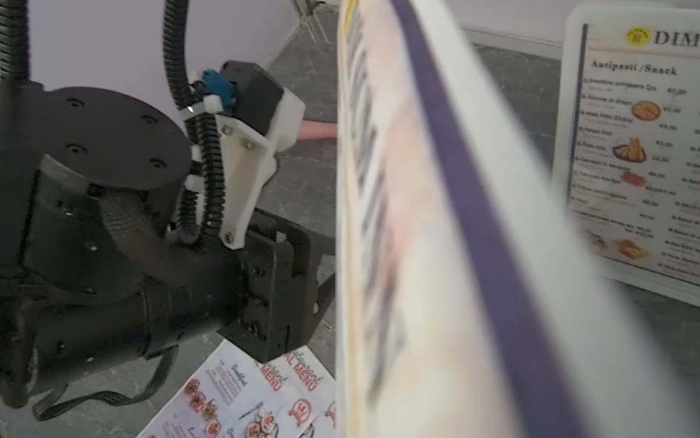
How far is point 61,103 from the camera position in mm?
174

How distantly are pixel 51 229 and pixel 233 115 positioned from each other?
0.113 metres

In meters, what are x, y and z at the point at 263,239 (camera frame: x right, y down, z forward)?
(-0.045, 0.009, 0.253)

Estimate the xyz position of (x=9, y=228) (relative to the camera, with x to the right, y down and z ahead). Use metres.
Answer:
(-0.110, 0.003, 0.155)

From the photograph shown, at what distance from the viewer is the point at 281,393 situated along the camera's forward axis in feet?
1.576

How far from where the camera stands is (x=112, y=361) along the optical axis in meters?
0.210

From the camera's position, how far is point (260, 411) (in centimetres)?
47.9

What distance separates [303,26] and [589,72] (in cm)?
54.5

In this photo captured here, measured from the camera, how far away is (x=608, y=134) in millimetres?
358

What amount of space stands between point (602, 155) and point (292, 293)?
0.835ft

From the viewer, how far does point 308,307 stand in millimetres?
273

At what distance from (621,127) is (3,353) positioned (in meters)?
0.373

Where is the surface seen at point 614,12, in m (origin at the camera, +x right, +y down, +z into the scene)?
(0.161, -0.118, 0.308)

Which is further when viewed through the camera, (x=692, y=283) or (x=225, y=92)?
(x=692, y=283)

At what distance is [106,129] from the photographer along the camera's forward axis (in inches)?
6.94

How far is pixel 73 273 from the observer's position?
16.7cm

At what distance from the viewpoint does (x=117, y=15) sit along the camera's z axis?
0.622 m

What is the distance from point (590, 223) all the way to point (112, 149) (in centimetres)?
36.9
